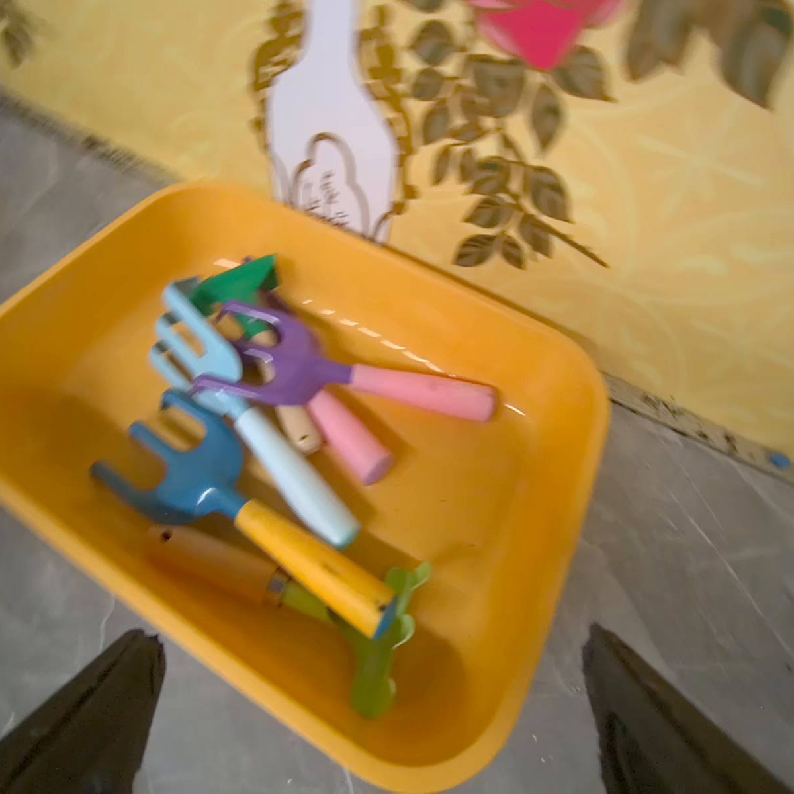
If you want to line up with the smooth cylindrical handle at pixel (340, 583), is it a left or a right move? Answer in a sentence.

To bring the tool in line with the smooth cylindrical handle at pixel (340, 583), nudge it left.

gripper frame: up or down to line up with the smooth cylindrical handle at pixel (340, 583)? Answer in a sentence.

To aim directly at the smooth cylindrical handle at pixel (340, 583), the end effector must shift, in its own frame, down.

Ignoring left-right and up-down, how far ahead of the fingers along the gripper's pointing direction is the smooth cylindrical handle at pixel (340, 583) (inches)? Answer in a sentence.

Projected onto the approach axis, the distance from the fingertips to the smooth cylindrical handle at pixel (340, 583) comes to 4.5in.

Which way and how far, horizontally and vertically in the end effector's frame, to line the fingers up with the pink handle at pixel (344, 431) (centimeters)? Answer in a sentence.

To line the gripper up with the pink handle at pixel (344, 431) in its own frame, it should move 1.2cm left and 6.7cm down.

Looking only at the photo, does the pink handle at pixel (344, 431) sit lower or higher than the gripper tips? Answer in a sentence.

The pink handle at pixel (344, 431) is higher in the photo.

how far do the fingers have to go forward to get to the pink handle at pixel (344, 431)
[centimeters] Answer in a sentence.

Depth-wise, along the approach, the pink handle at pixel (344, 431) lies in front of the fingers by 20.2cm.

